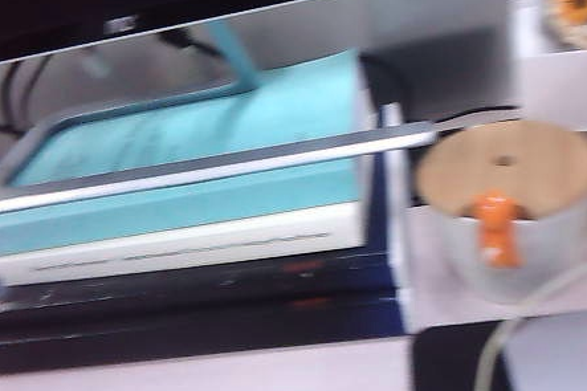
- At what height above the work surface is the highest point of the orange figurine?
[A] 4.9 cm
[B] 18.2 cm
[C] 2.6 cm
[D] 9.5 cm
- [D] 9.5 cm
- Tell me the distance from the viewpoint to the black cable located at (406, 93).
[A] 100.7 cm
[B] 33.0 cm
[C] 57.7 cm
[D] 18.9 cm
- [C] 57.7 cm
